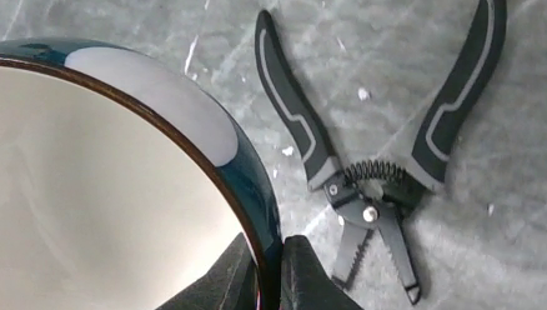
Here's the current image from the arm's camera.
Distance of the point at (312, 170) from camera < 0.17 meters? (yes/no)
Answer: no
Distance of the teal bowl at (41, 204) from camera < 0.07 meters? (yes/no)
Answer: no
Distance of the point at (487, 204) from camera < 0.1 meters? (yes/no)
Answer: no
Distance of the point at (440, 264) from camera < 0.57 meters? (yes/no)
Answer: yes
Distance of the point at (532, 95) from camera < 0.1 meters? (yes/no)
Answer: no
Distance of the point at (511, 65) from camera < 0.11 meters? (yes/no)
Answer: no
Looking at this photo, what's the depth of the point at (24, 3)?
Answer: 0.424 meters
